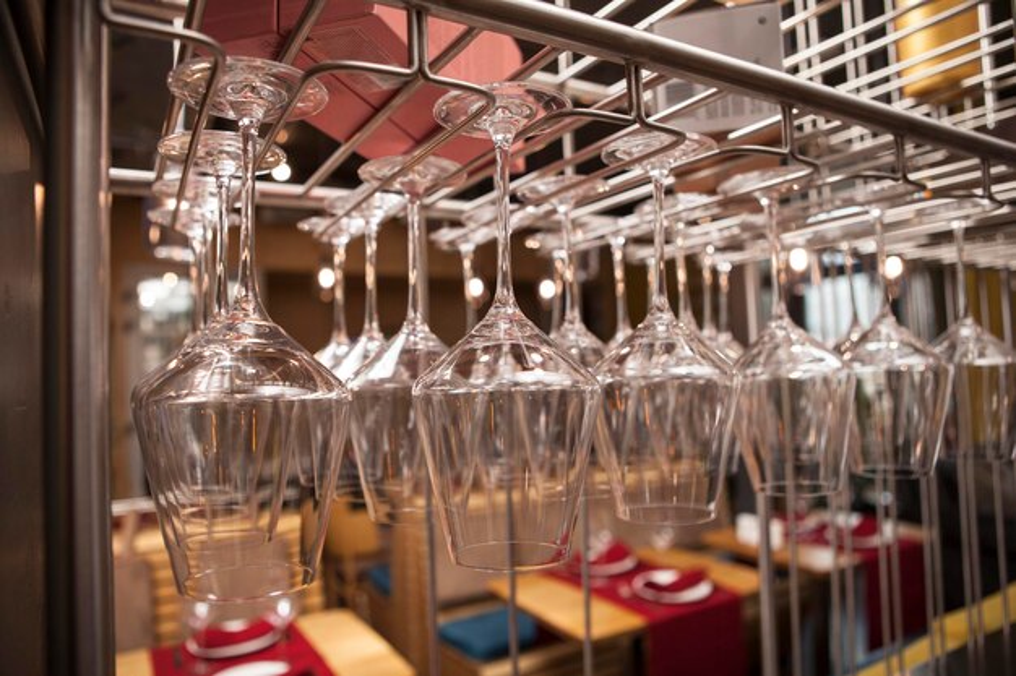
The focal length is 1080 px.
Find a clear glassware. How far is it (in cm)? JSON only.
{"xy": [244, 404], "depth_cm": 43.9}
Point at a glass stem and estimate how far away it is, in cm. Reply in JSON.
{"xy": [247, 221], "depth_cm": 44.9}
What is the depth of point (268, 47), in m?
0.48
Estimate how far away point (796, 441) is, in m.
0.60
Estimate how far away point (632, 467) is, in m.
0.55
